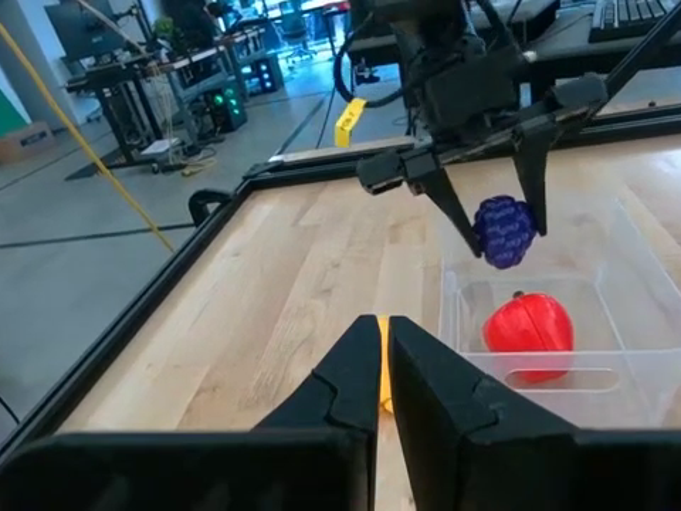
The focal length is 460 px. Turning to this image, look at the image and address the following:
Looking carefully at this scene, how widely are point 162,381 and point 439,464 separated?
0.389 meters

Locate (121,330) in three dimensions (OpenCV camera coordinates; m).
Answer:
(-0.226, 0.077, 0.473)

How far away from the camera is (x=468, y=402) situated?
0.065 meters

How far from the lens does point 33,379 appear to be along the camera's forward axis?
1.943 m

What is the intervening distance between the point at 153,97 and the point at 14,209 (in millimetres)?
1703

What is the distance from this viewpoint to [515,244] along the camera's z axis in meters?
0.327

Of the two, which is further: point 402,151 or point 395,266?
point 395,266

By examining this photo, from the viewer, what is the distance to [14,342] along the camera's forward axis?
2242 millimetres

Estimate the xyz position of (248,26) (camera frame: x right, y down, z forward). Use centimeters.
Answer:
(-100.3, -251.1, 503.8)

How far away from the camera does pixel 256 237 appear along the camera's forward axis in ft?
2.052

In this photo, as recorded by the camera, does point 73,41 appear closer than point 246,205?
No

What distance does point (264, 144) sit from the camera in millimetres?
4382

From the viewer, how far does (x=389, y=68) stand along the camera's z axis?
1.159 meters

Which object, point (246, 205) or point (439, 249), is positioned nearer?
point (439, 249)

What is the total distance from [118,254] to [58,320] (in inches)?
25.85

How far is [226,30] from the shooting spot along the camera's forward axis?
491.9 centimetres

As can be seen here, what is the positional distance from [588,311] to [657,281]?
0.086m

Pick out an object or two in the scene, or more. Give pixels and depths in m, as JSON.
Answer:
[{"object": "red fruit", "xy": [528, 325], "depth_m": 0.295}]
